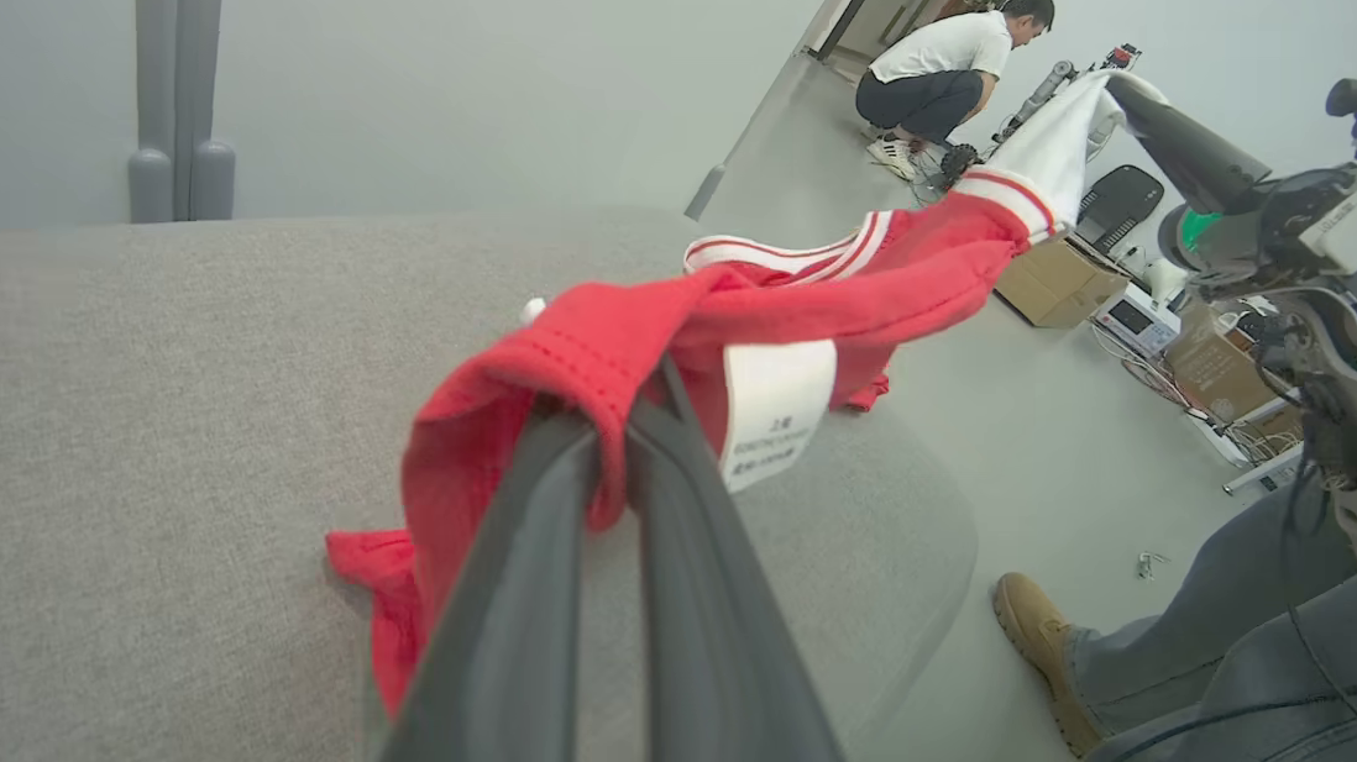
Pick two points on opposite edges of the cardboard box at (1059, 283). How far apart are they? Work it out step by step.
True size ≈ 31.2 cm
Edges: (1028, 319), (1089, 250)
Apparent size = √((1089 - 1028)² + (319 - 250)²) = 92 px
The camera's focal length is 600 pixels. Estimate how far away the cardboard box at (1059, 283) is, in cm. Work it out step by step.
Distance = focal length · true size / apparent size = 600 · 31.2 / 92 = 203.5 cm
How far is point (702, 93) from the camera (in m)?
1.09
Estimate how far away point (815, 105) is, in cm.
373.6
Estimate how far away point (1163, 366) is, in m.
2.40
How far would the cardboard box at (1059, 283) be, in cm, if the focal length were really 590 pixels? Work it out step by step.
Distance = focal length · true size / apparent size = 590 · 31.2 / 92 = 200.1 cm
